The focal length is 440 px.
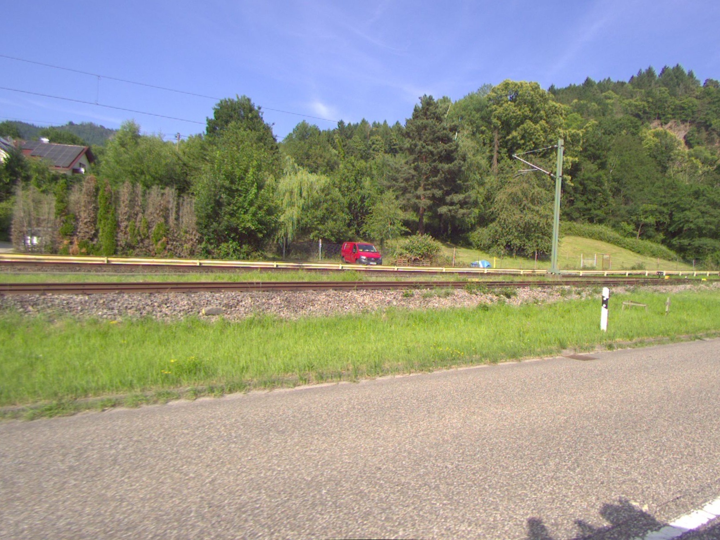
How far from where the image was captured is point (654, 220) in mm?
77877

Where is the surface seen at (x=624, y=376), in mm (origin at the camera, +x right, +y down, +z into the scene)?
(4015, 1551, 6563)

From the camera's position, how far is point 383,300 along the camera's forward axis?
12045 millimetres

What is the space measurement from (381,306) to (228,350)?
5.19m

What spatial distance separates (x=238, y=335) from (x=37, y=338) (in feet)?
10.0

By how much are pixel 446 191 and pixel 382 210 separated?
14.9 m

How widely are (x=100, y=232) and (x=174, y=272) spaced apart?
1173cm

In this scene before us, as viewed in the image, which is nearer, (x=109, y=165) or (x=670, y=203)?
(x=109, y=165)

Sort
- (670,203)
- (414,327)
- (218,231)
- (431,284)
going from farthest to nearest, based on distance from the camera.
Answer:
(670,203)
(218,231)
(431,284)
(414,327)

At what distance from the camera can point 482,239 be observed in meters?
54.5

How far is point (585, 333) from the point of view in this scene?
9.41m

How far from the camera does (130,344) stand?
7.36m

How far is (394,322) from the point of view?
1064 cm

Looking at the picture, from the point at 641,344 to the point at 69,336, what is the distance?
1113 centimetres

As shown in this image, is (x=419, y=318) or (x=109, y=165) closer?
(x=419, y=318)

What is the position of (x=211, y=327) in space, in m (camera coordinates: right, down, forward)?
(-2.88, 1.08, 8.74)

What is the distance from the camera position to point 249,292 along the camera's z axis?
34.9ft

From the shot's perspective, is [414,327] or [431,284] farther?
[431,284]

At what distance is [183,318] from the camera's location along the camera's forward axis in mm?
8978

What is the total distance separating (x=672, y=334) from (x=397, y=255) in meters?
26.6

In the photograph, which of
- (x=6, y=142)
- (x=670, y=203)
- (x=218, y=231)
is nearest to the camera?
(x=218, y=231)

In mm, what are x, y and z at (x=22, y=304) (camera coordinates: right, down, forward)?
(-6132, 610, 8301)

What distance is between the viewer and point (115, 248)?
23.9 m
